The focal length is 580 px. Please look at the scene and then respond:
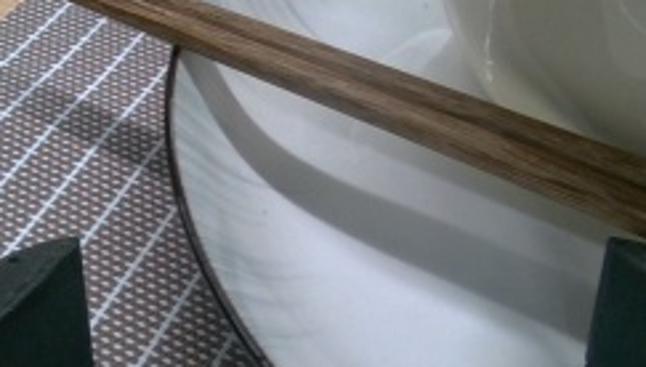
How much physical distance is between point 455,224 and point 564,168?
3.2 centimetres

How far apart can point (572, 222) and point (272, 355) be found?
0.253 ft

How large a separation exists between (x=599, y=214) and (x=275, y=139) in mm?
65

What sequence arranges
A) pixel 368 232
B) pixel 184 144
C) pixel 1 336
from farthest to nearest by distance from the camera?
pixel 368 232 > pixel 184 144 > pixel 1 336

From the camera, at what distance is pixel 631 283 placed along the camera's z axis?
8.0 centimetres

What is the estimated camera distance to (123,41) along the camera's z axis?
0.156m

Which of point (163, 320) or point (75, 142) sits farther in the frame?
point (75, 142)

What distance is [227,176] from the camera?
0.107 metres

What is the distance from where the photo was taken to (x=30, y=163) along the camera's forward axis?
0.427 feet

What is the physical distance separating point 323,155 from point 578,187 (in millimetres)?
55

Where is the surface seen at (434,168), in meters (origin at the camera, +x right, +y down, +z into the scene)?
(0.024, -0.003, 0.130)

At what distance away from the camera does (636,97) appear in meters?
0.088

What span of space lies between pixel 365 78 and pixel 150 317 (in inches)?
2.42

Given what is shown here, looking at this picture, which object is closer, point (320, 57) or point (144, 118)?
point (320, 57)

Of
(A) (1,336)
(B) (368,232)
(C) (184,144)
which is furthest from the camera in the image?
(B) (368,232)

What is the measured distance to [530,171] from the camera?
0.096 m

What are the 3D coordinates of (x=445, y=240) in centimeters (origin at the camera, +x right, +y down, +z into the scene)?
(2.5, 1.2, 11.9)

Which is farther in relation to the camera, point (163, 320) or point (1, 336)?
point (163, 320)

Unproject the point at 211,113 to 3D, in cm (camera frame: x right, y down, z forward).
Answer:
(-2.2, -1.3, 11.1)

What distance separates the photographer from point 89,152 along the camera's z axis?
0.437 feet

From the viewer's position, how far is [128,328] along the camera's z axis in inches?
4.30

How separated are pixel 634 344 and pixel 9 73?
14.9 centimetres

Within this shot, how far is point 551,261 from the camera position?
0.388ft
